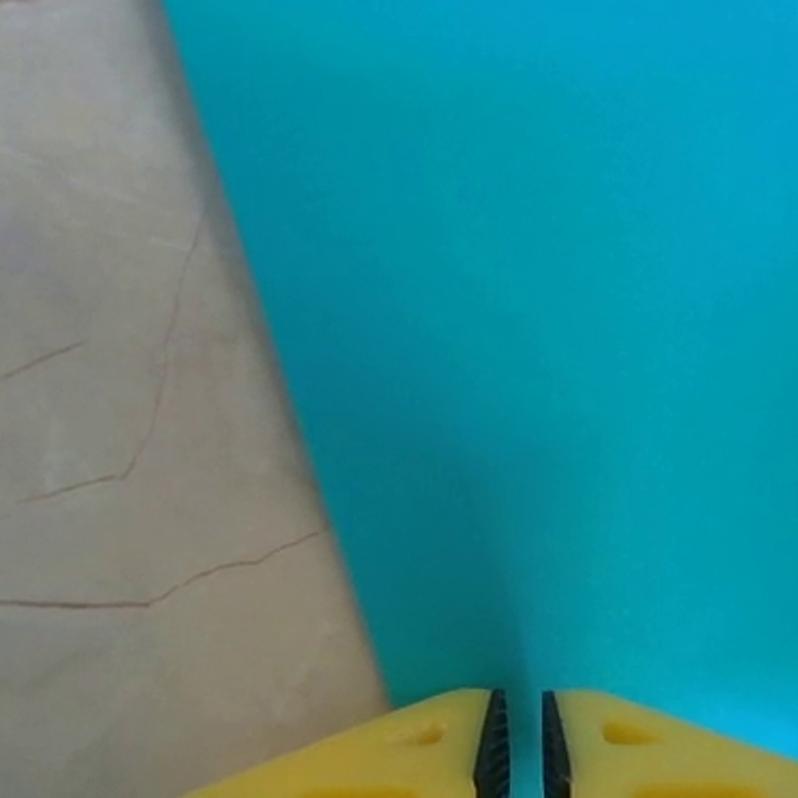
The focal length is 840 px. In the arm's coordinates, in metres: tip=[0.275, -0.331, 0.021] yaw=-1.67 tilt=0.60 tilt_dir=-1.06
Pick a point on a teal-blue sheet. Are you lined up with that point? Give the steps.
Teal-blue sheet: pixel (619, 197)
Spot straight below the gripper: (510, 722)
Offset right in the image ≈ 0.012 m
Offset up in the image ≈ 0.059 m
Image right, in the arm's axes = (cos(yaw), sin(yaw)) = (cos(-1.67), sin(-1.67)) = (-0.099, -0.995)
Image up, in the arm's axes = (-sin(yaw), cos(yaw)) = (0.995, -0.099)
Move = offset right × image right + offset up × image up = 0.012 × (-0.099, -0.995) + 0.059 × (0.995, -0.099) = (0.058, -0.018) m
New position = tip + move = (0.275, -0.331) + (0.058, -0.018) = (0.333, -0.349) m
Length of the move = √(0.058² + (-0.018)²) = 0.061 m
Lined up (within 0.02 m)? 0.061 ≥ 0.02, so no
